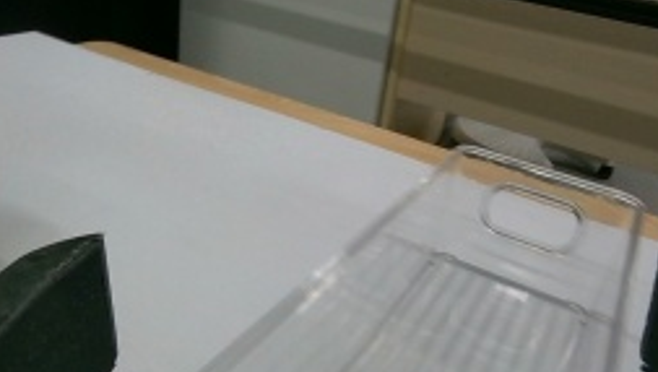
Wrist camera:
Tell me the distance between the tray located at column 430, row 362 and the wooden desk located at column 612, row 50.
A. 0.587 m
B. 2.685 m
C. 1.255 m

C

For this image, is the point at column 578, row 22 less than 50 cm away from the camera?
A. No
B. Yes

A

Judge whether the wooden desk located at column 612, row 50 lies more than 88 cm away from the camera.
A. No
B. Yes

B

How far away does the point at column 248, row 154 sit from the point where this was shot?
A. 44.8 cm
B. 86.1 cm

A

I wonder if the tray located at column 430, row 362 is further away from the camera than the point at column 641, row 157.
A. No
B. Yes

A

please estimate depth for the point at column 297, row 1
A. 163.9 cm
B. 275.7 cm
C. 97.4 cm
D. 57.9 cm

A

